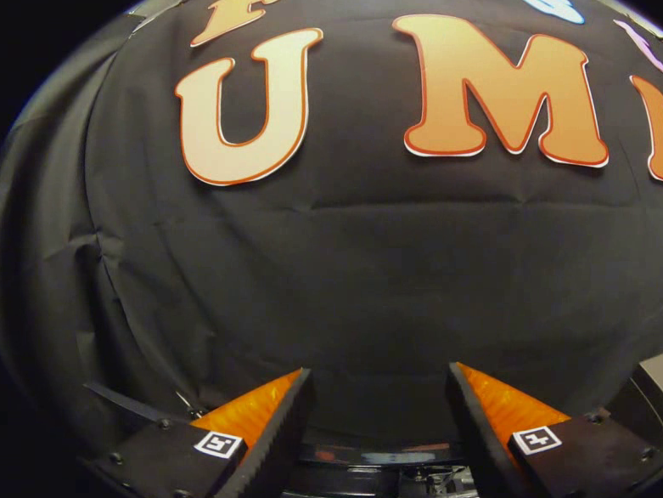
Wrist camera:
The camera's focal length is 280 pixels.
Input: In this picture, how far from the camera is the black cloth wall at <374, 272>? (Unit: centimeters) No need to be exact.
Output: 45 cm
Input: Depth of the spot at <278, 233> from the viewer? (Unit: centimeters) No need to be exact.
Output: 48 cm
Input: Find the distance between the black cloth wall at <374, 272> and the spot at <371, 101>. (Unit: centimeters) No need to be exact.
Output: 32 cm
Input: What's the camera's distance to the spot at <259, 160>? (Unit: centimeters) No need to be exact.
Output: 44 cm
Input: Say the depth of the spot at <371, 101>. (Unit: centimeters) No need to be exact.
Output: 37 cm
